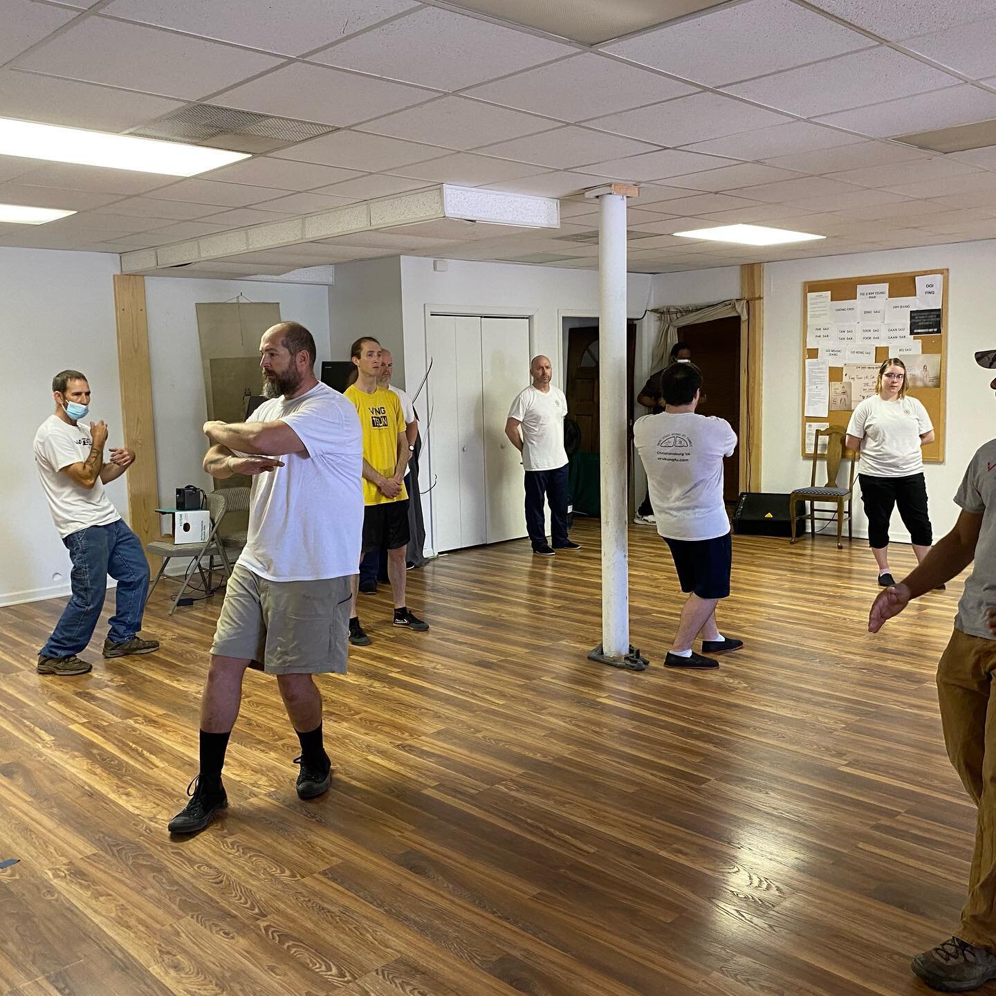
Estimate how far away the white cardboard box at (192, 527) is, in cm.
713.7
